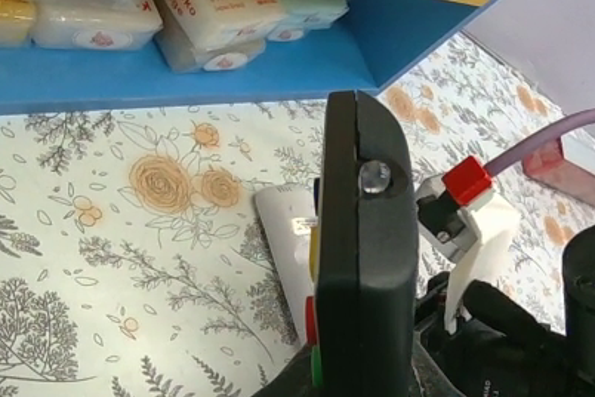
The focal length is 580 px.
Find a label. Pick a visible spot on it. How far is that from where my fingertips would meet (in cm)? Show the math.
Where the fingertips would meet: at (367, 351), depth ≈ 14.9 cm
Label: at (99, 39), depth ≈ 32.6 cm
Ahead = object depth − fingertip depth = 32.6 − 14.9 = 17.7 cm
Right of the fingertips ≈ -15.4 cm
Down from the fingertips ≈ -15.5 cm
Distance = √(ahead² + right² + down²) = √(17.7² + (-15.4)² + (-15.5)²) = 28.1 cm
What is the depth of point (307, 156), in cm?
45.0
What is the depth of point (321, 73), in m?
0.48
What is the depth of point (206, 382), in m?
0.33
